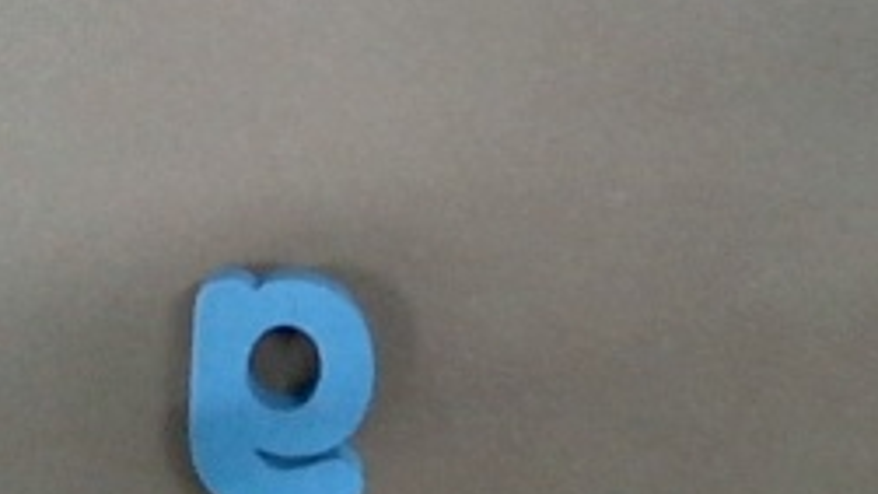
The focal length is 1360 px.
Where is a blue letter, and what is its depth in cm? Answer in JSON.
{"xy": [274, 460], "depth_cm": 17.9}
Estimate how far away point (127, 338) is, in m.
0.181
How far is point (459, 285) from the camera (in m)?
0.183
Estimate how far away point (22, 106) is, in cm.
17.7
